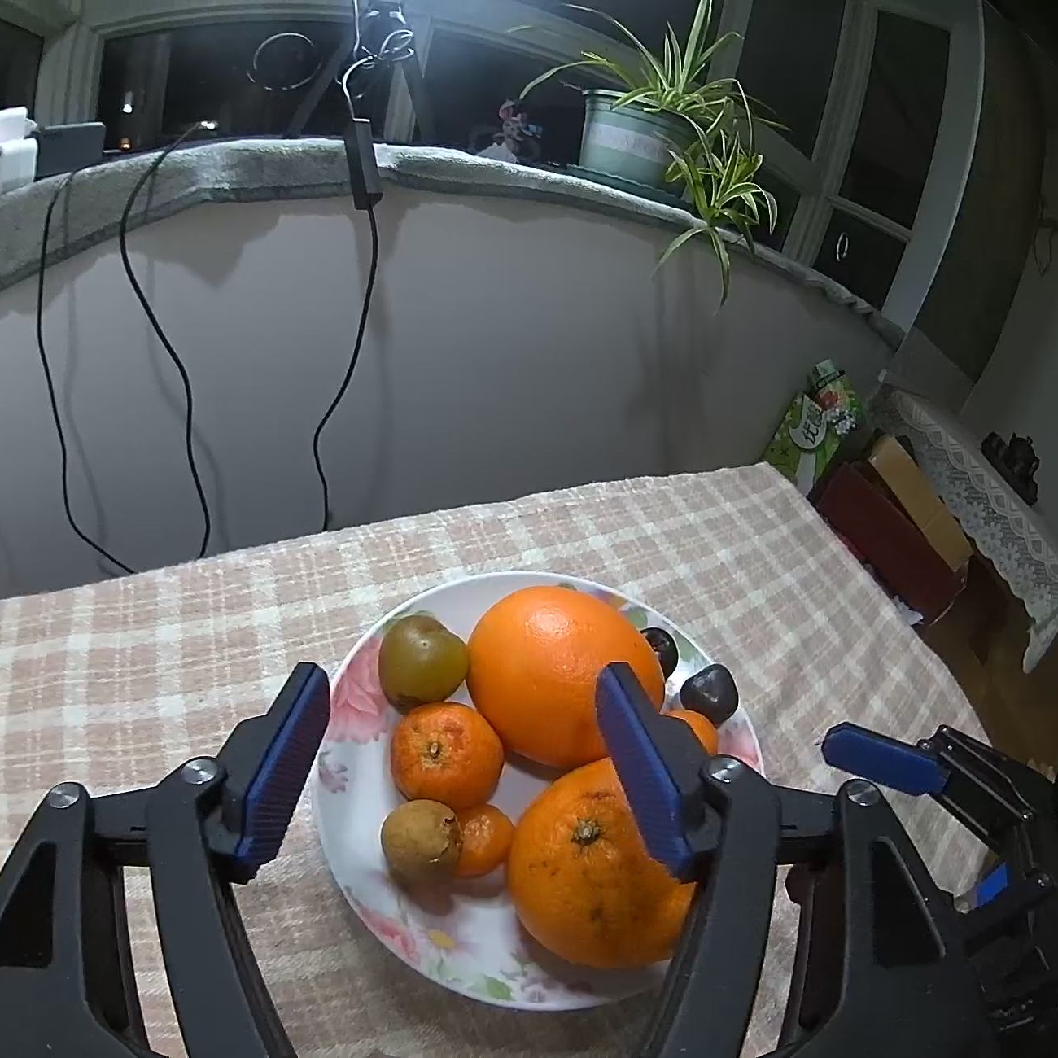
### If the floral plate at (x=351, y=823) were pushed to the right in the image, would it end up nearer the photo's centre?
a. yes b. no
a

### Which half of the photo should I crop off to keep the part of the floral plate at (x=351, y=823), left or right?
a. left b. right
b

